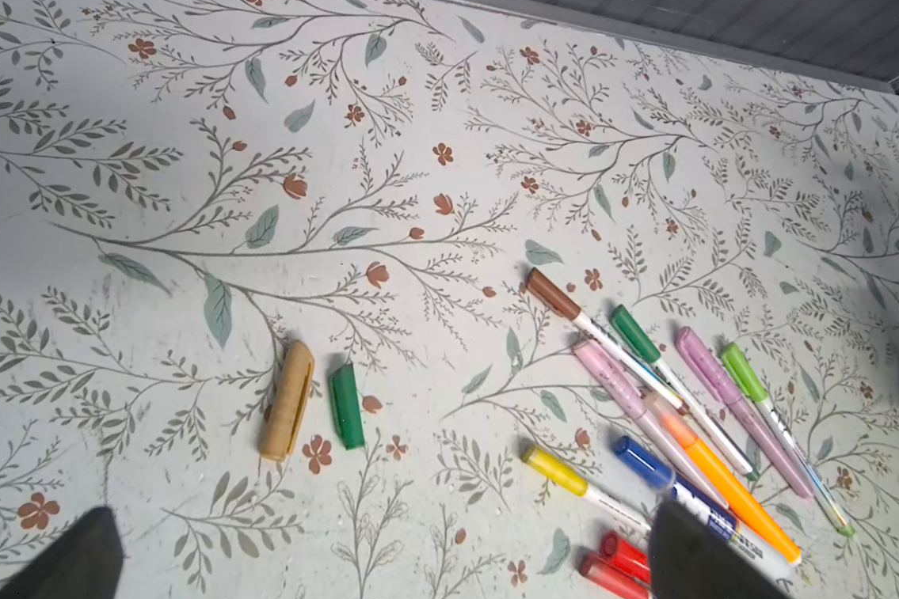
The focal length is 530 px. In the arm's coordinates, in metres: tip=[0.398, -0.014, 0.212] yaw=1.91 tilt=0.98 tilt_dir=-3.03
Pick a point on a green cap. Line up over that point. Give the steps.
Green cap: at (344, 407)
Where the gripper would land: (246, 530)
Offset right in the picture ≈ 0.045 m
Offset up in the picture ≈ 0.056 m
Picture right, in the arm's axes = (cos(yaw), sin(yaw)) = (cos(1.91), sin(1.91)) = (-0.333, 0.943)
Picture up, in the arm's axes = (-sin(yaw), cos(yaw)) = (-0.943, -0.333)
Move = offset right · picture right + offset up · picture up = 0.045 · (-0.333, 0.943) + 0.056 · (-0.943, -0.333) = (-0.068, 0.024) m
New position = tip + move = (0.398, -0.014) + (-0.068, 0.024) = (0.330, 0.010) m
Length of the move = √((-0.068)² + 0.024²) = 0.072 m
Already lined up (within 0.02 m)? 0.072 ≥ 0.02, so no
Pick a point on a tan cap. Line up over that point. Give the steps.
Tan cap: at (290, 399)
Where the gripper would land: (246, 530)
Offset right in the picture ≈ 0.015 m
Offset up in the picture ≈ 0.057 m
Picture right, in the arm's axes = (cos(yaw), sin(yaw)) = (cos(1.91), sin(1.91)) = (-0.333, 0.943)
Picture up, in the arm's axes = (-sin(yaw), cos(yaw)) = (-0.943, -0.333)
Move = offset right · picture right + offset up · picture up = 0.015 · (-0.333, 0.943) + 0.057 · (-0.943, -0.333) = (-0.059, -0.005) m
New position = tip + move = (0.398, -0.014) + (-0.059, -0.005) = (0.339, -0.019) m
Length of the move = √((-0.059)² + (-0.005)²) = 0.059 m
Already lined up (within 0.02 m)? 0.059 ≥ 0.02, so no
